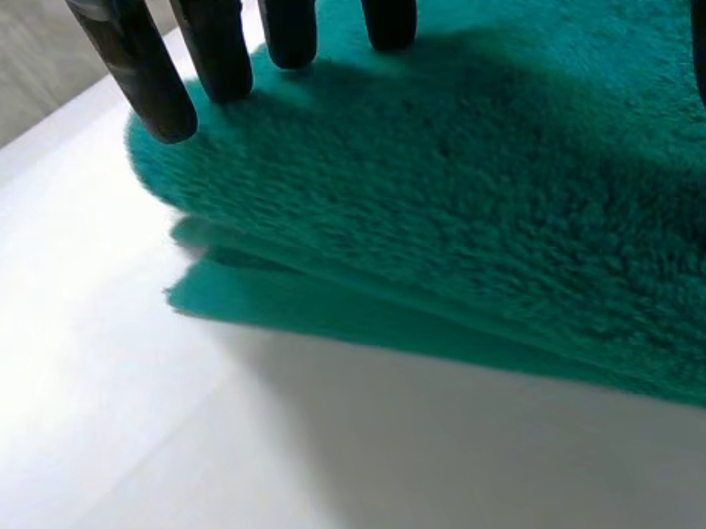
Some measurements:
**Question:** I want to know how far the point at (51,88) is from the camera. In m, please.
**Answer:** About 0.613 meters

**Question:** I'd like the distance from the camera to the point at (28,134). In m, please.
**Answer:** About 0.587 meters

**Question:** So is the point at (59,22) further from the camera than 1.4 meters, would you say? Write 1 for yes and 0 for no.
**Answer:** 0

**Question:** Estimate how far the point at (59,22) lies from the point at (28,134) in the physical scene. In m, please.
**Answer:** About 0.113 meters

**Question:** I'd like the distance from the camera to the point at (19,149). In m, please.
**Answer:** About 0.542 meters

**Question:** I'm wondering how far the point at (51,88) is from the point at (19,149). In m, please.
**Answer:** About 0.102 meters

